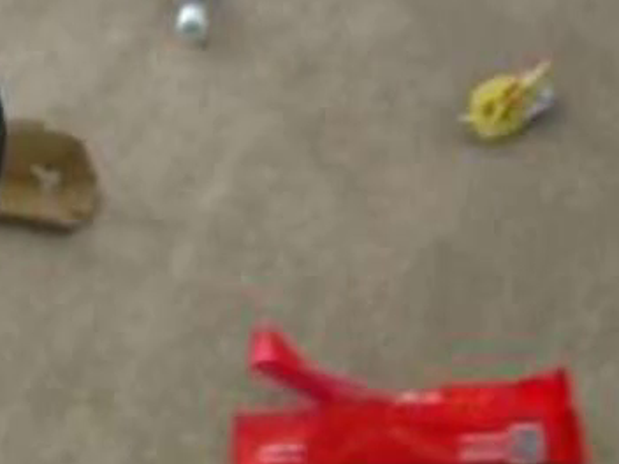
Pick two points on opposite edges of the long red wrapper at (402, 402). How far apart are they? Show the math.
Physical size ~ 23.0 cm
Opposite edges: (247, 410), (574, 394)
Apparent size = sqrt((574 - 247)**2 + (410 - 394)**2) = 327 px
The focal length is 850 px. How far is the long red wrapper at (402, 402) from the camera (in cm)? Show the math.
Distance = focal length * physical size / apparent size = 850 * 23.0 / 327 = 59.8 cm
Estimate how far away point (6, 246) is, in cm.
78.7
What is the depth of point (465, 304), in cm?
67.0
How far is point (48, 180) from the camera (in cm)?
82.0
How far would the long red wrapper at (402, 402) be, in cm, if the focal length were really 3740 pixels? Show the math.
Distance = focal length * physical size / apparent size = 3740 * 23.0 / 327 = 263.1 cm
